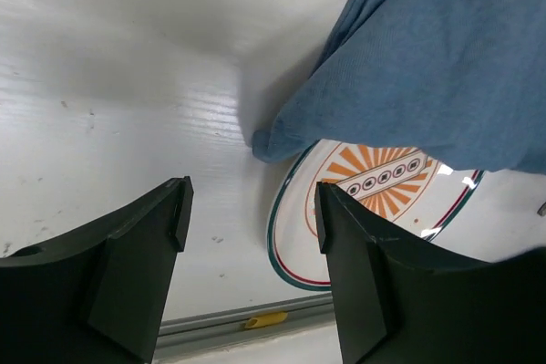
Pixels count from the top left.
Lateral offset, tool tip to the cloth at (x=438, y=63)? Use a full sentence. The left-right offset of the cloth at (x=438, y=63) with respect to the end effector is 10.0 centimetres right.
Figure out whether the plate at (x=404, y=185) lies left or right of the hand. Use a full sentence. To bring the tool in line with the plate at (x=404, y=185), nudge it right.
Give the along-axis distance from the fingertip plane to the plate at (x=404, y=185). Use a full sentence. Counting only the direction the gripper points, the plate at (x=404, y=185) is ahead of the jaw tips by 8.1 centimetres.
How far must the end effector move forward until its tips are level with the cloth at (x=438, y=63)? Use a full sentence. Only counting the approach direction, the cloth at (x=438, y=63) is forward of the fingertip plane by 7.9 centimetres.
